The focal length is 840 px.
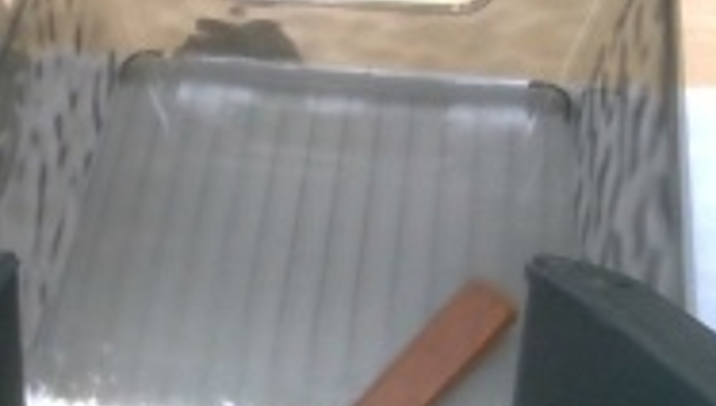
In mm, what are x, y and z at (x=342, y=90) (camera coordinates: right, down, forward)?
(-6, -37, 282)

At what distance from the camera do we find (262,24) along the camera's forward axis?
0.272 m

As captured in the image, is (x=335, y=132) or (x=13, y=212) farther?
(x=335, y=132)

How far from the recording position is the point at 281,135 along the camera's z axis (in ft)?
0.894

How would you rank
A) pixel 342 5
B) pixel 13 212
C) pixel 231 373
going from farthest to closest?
pixel 342 5 → pixel 231 373 → pixel 13 212

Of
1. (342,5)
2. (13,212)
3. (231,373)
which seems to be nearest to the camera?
(13,212)

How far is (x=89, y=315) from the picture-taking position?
0.784ft

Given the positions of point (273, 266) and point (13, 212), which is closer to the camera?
point (13, 212)

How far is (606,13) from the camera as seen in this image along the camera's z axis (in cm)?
24.5

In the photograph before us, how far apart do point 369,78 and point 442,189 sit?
4.7 cm

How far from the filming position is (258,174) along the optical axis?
265 millimetres

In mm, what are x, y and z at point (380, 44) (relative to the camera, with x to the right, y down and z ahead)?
(6, -50, 276)

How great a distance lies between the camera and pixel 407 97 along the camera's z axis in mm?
282

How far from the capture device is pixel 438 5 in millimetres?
260

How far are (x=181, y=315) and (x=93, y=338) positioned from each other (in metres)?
0.027

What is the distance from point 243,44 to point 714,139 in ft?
0.482

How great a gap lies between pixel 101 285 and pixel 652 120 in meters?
0.154

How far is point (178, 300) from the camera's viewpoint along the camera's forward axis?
24.3cm

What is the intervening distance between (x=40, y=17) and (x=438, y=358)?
143 mm

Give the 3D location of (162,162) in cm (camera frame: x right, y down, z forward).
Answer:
(-6.4, -1.3, 26.5)

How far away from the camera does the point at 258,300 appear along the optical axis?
24.5 centimetres

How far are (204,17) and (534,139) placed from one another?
0.363 feet

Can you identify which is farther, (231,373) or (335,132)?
(335,132)
